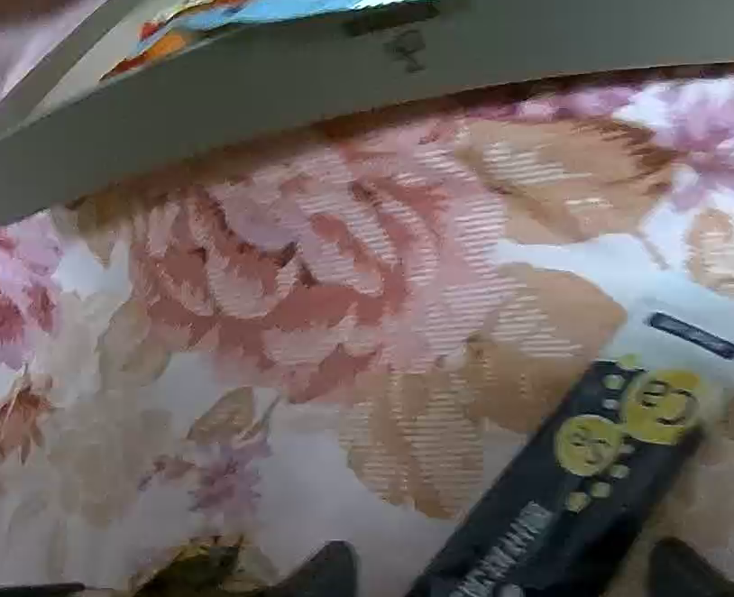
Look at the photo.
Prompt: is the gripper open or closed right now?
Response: it's open, with its two dark fingertips well apart.

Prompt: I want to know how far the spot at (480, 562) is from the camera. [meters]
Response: about 0.149 meters

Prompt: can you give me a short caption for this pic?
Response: a dark package with yellow circles on a floral cloth, near the side of a grey container.

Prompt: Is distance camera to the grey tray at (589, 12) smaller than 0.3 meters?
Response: yes

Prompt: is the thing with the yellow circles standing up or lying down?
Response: it's lying down on the flowery cloth.

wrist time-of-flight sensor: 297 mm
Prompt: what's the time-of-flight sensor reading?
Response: it's reading 297 mm.

